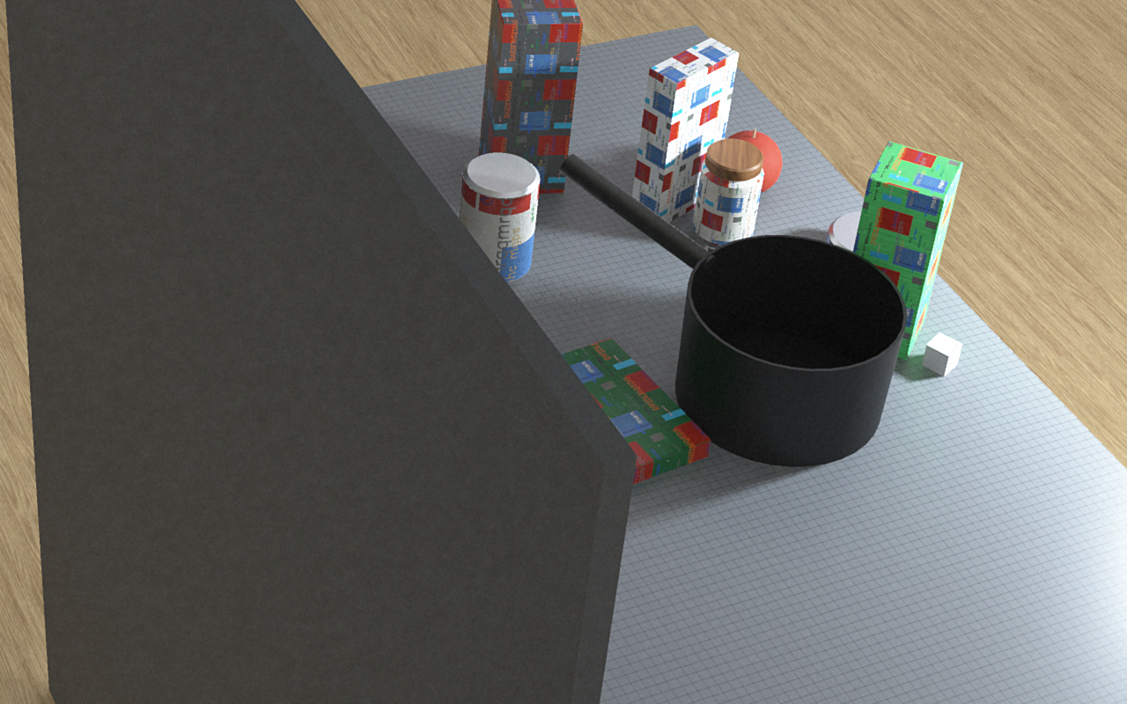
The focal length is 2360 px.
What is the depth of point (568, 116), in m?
2.365
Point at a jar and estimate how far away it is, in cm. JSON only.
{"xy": [728, 191], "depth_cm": 233.0}
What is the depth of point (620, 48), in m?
2.655
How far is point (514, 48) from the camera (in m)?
2.302
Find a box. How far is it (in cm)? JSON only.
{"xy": [532, 84], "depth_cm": 233.2}
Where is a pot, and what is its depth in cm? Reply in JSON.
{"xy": [777, 324], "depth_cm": 226.5}
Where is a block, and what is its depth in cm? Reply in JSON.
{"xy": [941, 354], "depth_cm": 223.7}
